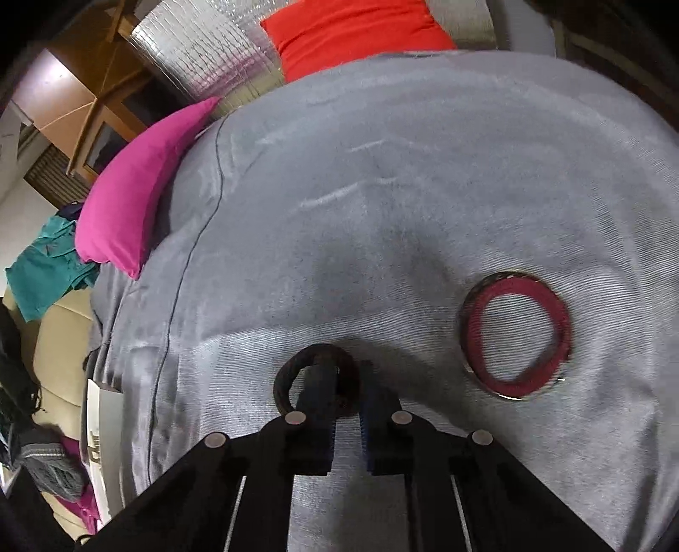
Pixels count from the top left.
Operator: Compare the depth of pixel x=347, y=480 and the grey cover at pixel x=382, y=191; which is closer to the camera?
Robot: Pixel x=347, y=480
Operator: What's the distance from my viewpoint to pixel x=466, y=101 in centimetres?
Robot: 18.7 cm
Operator: For pixel x=308, y=296 and pixel x=162, y=347, which is farther from the camera?
Robot: Pixel x=162, y=347
Operator: Estimate the distance from the camera to pixel x=218, y=328. Give it in centimetres.
Robot: 20.6 cm
Operator: Does the gap between the lens and pixel x=484, y=209 exceed 20 cm? (yes/no)
Robot: No
Operator: Could you tell me how far apart the grey cover at pixel x=382, y=191 and pixel x=308, y=296 really are in centimetres?
Robot: 9.3 cm
